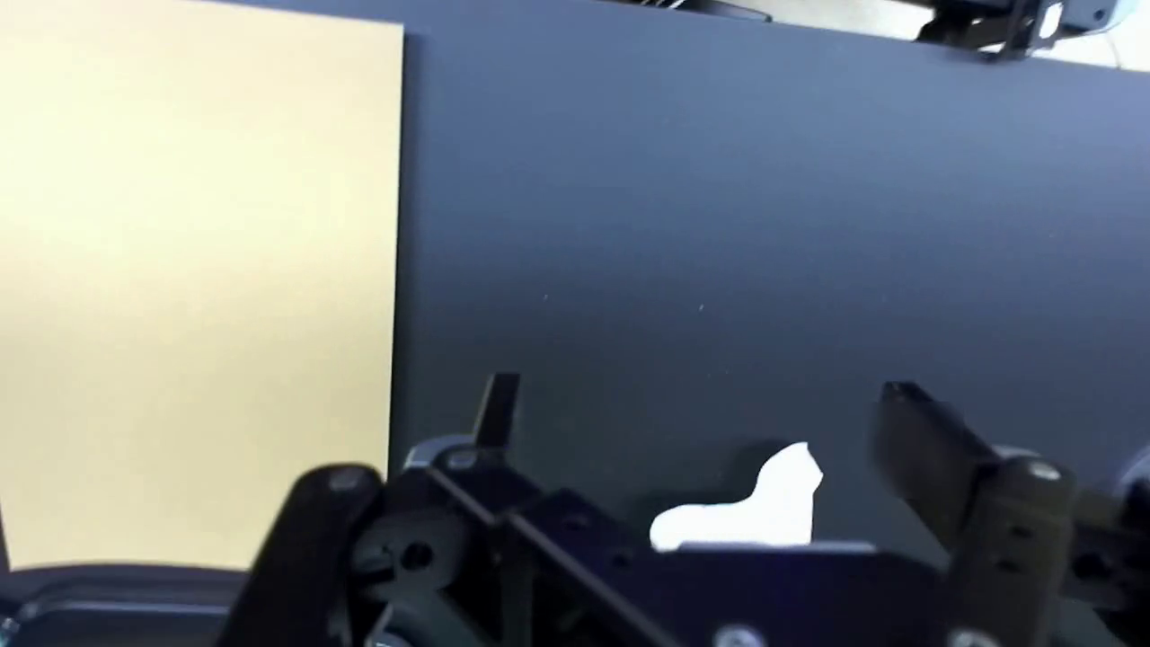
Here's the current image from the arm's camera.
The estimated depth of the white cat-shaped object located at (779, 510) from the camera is 537 mm.
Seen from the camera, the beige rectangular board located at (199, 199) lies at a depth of 475 mm.
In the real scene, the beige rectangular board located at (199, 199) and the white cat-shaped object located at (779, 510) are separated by 503 mm, point to point.
